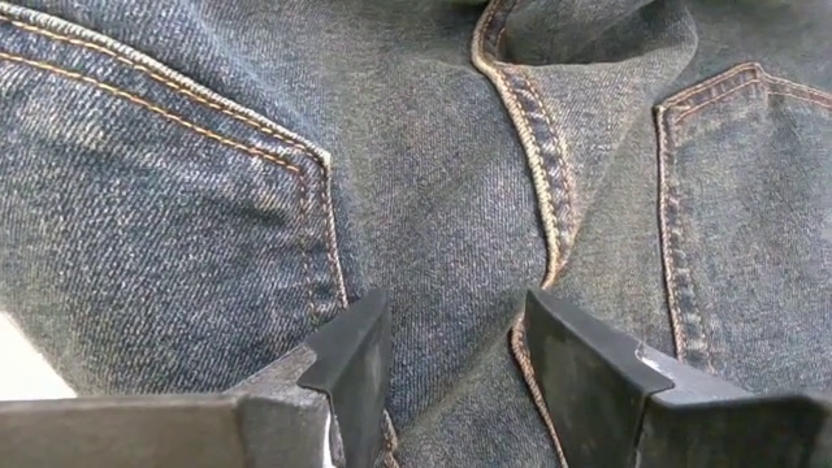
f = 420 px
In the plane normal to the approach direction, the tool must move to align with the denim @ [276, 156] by 4 cm to the left and 4 cm up.
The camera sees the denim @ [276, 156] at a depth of 10 cm.
